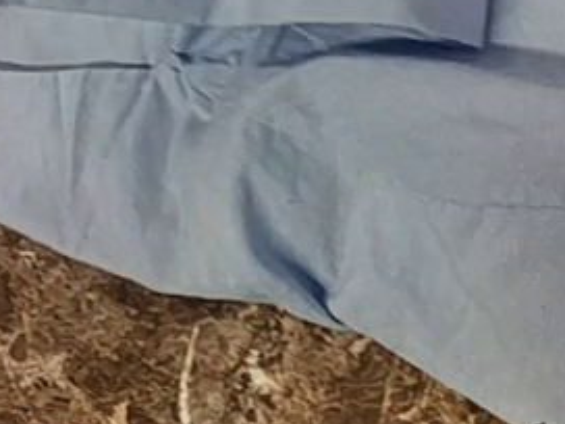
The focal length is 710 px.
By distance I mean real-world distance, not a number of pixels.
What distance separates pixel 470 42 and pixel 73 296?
8.89 inches

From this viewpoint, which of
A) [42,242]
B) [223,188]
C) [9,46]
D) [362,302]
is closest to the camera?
[362,302]

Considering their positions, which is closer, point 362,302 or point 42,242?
point 362,302

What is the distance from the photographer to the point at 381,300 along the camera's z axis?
0.223 metres

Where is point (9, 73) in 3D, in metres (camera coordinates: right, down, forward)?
(-0.162, -0.078, 0.393)

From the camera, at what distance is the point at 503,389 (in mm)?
188

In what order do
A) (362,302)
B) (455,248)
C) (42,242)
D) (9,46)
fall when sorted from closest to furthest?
(455,248)
(362,302)
(42,242)
(9,46)

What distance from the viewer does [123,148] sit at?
0.315 meters

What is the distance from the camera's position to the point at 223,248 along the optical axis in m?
0.252

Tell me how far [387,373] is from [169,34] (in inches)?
7.10

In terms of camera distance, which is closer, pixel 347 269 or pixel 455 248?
pixel 455 248

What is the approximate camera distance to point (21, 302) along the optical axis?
362 millimetres

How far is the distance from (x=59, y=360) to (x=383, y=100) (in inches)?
8.49

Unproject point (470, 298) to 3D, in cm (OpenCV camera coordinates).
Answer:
(5.4, 2.5, 19.9)

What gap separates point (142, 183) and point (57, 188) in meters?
0.069

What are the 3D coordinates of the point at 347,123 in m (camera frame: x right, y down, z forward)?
(0.021, -0.029, 0.229)

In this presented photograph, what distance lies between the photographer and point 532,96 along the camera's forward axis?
0.634 ft

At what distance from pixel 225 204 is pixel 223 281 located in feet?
0.091

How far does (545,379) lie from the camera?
17.7cm

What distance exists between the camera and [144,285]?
28.6 centimetres

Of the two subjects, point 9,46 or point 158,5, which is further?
point 9,46

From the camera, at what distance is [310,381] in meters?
0.259

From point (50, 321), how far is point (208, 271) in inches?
5.18
